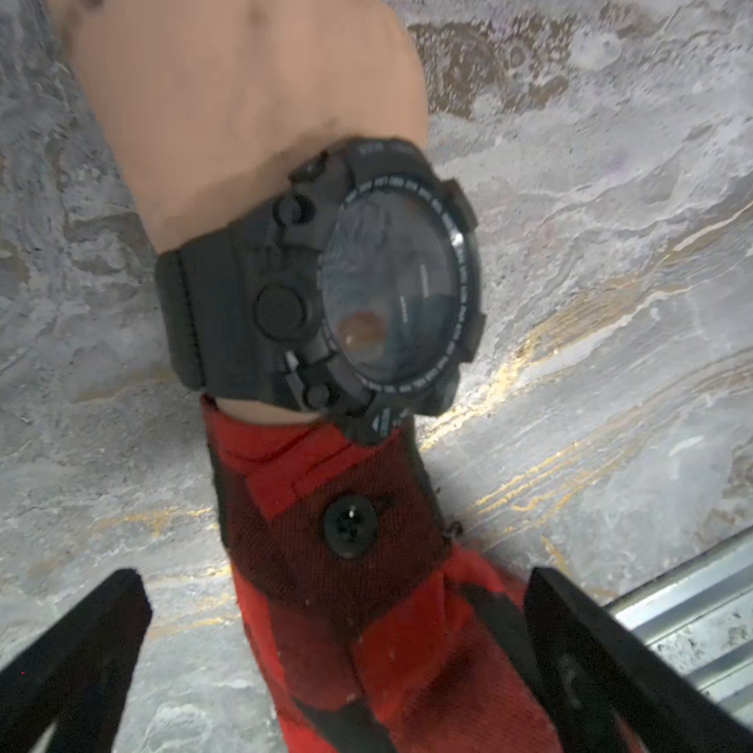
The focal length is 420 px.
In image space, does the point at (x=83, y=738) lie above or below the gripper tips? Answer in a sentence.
The point at (x=83, y=738) appears below the gripper tips in the camera image.
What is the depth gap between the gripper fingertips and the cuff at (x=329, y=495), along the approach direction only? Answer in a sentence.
Counting only the direction the gripper points, the cuff at (x=329, y=495) is ahead of the jaw tips by 0.7 cm.
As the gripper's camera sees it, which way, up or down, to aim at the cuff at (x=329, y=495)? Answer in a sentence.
In the camera picture, the vertical way to aim at the cuff at (x=329, y=495) is up.
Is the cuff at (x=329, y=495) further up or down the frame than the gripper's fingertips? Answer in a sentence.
In the frame, the cuff at (x=329, y=495) appears further up.
